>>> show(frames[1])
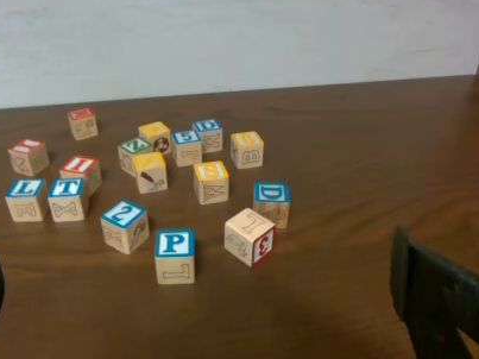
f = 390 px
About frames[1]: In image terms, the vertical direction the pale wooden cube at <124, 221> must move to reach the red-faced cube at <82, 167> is up.
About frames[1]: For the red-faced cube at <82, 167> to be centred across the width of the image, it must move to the right.
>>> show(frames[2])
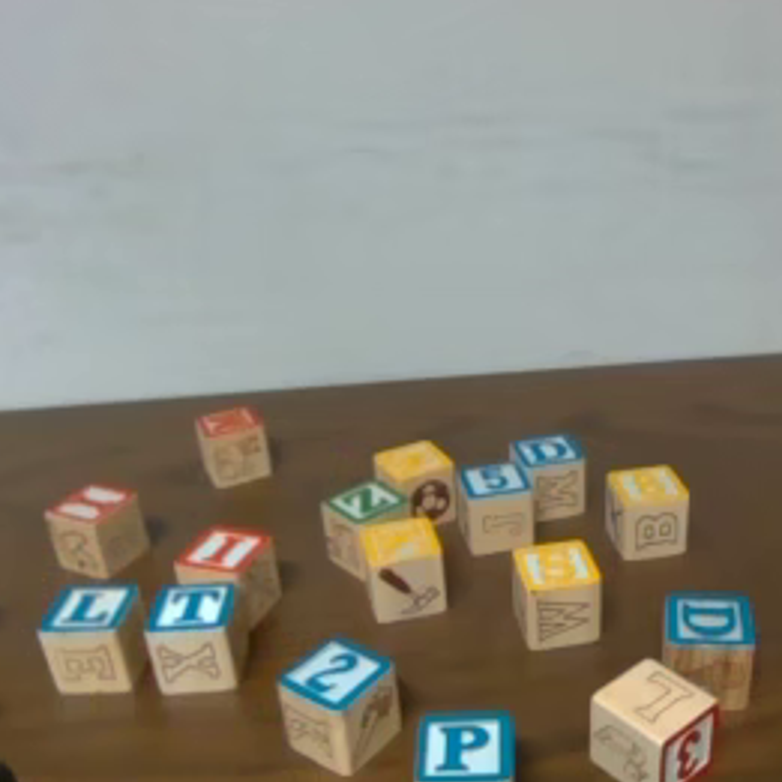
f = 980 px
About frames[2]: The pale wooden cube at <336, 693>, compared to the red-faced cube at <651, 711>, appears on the left side in the image.
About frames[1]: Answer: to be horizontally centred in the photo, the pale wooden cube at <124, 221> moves right.
